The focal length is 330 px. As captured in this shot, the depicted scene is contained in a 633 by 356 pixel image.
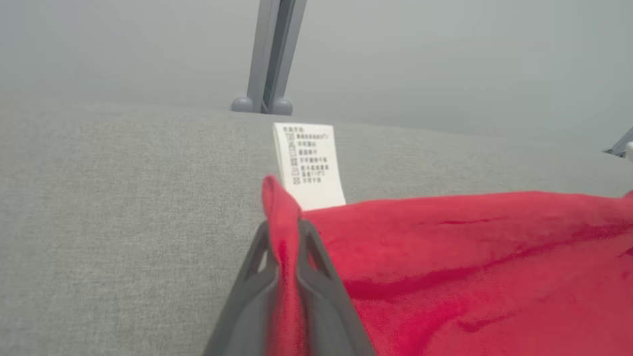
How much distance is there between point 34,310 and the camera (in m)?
0.125

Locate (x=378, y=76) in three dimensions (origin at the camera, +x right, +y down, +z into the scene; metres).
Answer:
(0.114, -0.190, 0.627)

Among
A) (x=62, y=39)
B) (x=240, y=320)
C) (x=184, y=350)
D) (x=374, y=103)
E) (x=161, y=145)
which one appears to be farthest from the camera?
(x=374, y=103)

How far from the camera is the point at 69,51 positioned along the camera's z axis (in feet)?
1.477

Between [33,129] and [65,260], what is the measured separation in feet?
0.433

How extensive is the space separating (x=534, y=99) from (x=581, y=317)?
0.694 meters

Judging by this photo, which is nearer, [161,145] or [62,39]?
[161,145]

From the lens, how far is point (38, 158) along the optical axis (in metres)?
0.193

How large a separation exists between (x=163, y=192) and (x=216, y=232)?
4.6cm

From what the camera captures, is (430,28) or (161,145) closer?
(161,145)

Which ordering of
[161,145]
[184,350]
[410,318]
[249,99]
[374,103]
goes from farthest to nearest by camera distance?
[374,103], [249,99], [161,145], [410,318], [184,350]

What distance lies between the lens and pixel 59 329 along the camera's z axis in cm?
12.3

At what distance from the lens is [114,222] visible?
16.9 centimetres

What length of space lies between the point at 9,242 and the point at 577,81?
3.191 ft

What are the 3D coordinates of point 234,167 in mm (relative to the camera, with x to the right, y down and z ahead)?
(-59, -7, 233)

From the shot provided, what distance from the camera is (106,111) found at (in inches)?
10.20

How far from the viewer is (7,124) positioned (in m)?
0.213

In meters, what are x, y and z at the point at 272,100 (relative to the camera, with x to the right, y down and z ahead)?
(-0.081, -0.142, 0.608)

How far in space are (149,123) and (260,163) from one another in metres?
0.101

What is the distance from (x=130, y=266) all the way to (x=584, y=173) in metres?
0.491

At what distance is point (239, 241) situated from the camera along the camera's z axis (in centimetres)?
18.1

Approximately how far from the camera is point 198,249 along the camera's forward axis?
0.169 m

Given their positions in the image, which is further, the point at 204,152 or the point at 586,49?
the point at 586,49
